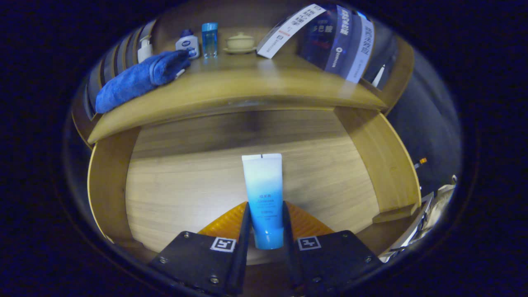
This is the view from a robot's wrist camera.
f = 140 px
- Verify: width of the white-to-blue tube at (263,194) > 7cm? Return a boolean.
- false
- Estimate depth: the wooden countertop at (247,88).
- The depth is 12.8cm.
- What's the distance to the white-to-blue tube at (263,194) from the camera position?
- Roughly 12.3cm from the viewpoint.
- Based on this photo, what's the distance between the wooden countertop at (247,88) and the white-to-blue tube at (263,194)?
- Just about 12.5cm.
